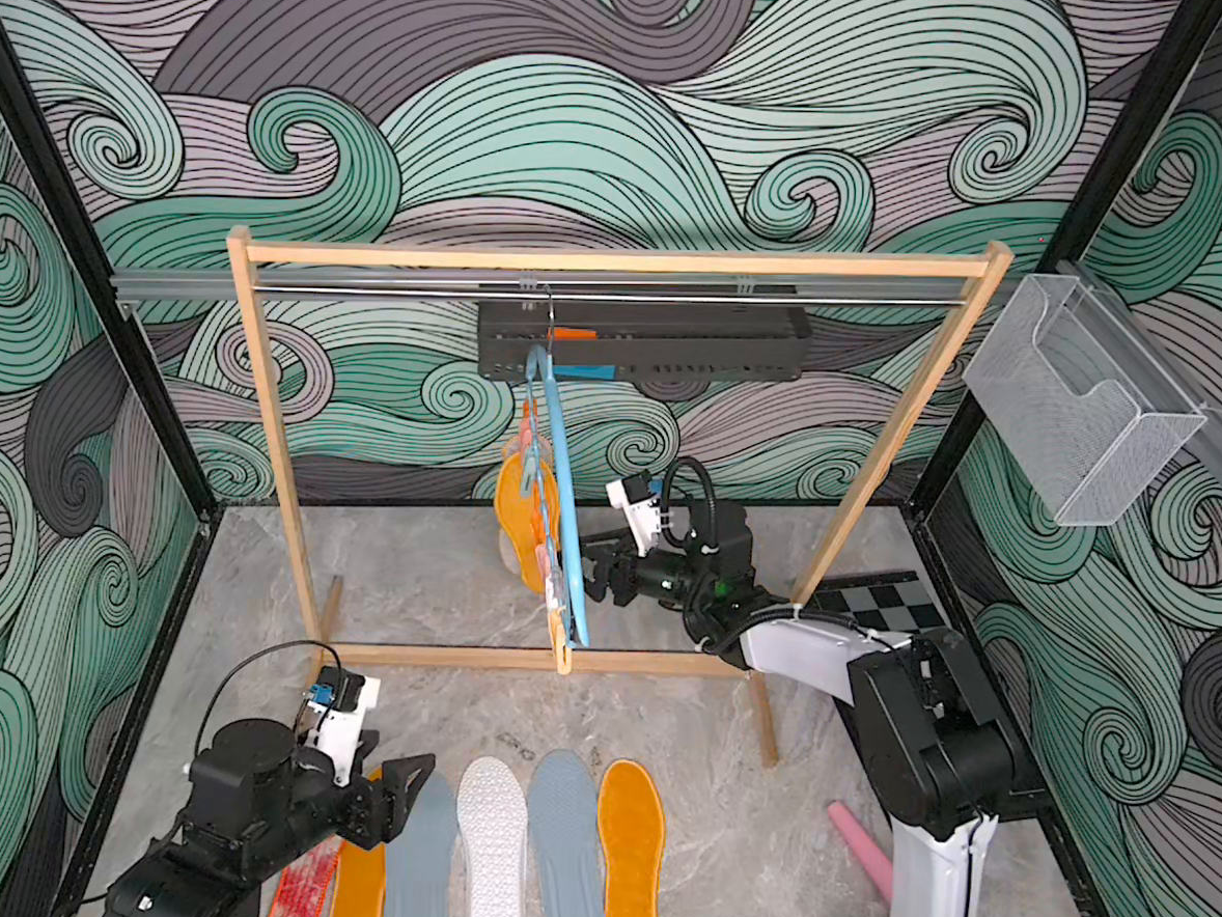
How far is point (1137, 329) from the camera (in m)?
0.820
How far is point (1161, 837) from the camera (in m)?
0.817
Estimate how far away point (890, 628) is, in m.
1.030
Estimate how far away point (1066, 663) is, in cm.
95.5
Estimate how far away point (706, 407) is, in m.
1.147
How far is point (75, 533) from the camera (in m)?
0.936
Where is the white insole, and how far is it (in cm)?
(493, 814), 89.7 cm
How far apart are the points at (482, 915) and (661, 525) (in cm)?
47.1
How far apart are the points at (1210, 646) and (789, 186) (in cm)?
66.4
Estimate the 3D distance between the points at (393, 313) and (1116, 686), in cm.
100.0
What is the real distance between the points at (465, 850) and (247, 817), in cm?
39.6
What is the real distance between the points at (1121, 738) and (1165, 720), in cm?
6.7
